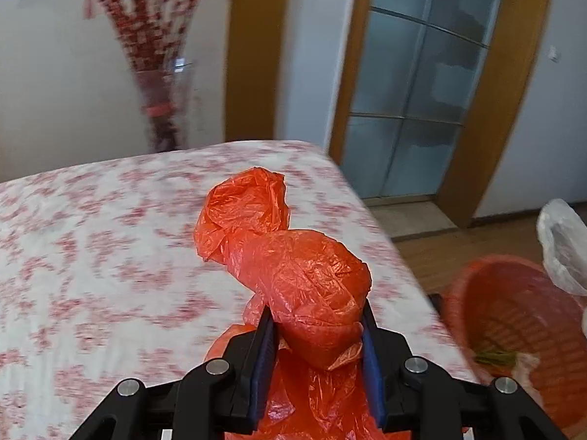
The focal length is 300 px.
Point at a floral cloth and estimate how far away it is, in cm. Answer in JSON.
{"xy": [70, 283], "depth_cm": 23.6}
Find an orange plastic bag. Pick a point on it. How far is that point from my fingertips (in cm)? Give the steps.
Where the fingertips would meet: at (317, 312), depth ≈ 13.1 cm
Orange plastic bag: at (246, 205), depth ≈ 14.2 cm
Ahead = object depth - fingertip depth = 14.2 - 13.1 = 1.1 cm
Right of the fingertips ≈ -3.4 cm
Down from the fingertips ≈ -4.8 cm
Distance = sqrt(ahead^2 + right^2 + down^2) = sqrt(1.1^2 + (-3.4)^2 + (-4.8)^2) = 6.0 cm
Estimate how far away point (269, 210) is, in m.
0.138
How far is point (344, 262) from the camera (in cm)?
11.1
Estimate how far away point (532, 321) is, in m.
0.402
